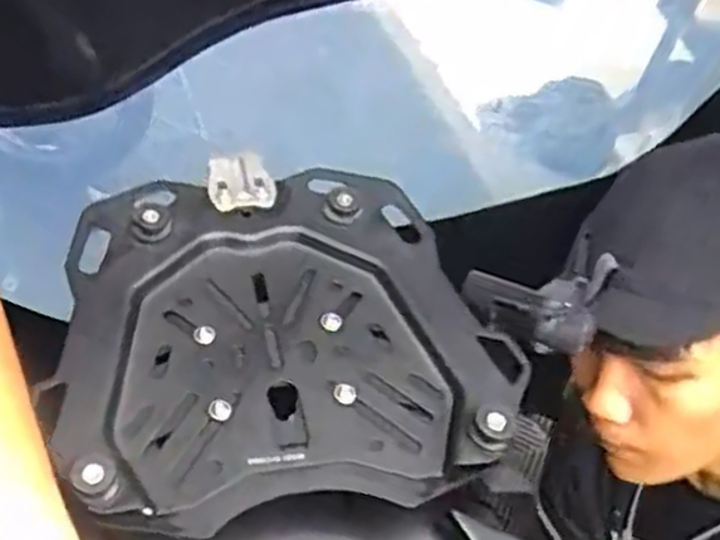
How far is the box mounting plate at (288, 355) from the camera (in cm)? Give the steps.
Edge pixels: (49, 383), (526, 383)
Physical span ~ 29.9 cm
Span in pixels = 526 - 49 = 477 px
Focal length ~ 840 px
Depth = focal length * physical span / span in pixels = 840 * 29.9 / 477 = 52.7 cm
